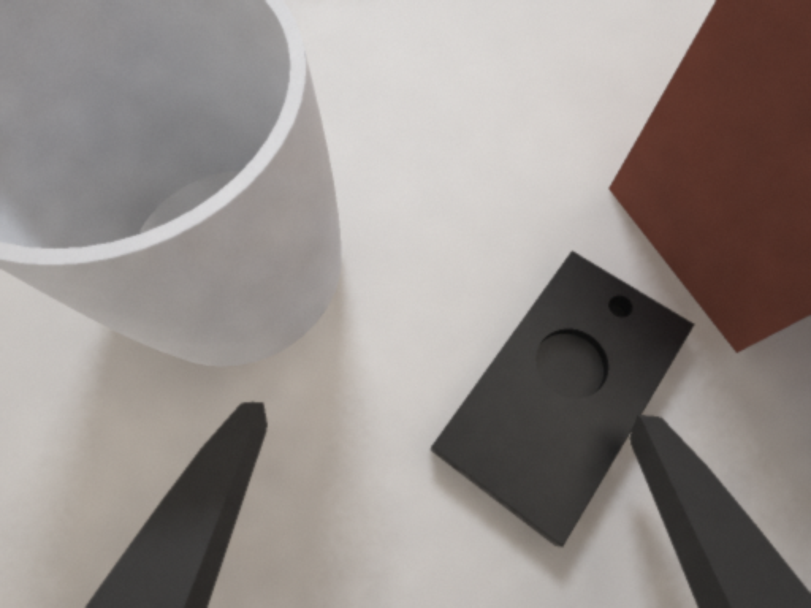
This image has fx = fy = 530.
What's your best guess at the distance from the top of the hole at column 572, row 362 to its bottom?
5mm

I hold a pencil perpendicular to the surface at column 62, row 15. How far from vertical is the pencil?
90°

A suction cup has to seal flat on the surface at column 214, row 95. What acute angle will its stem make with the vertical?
87°

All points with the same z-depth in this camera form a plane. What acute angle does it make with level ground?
22°

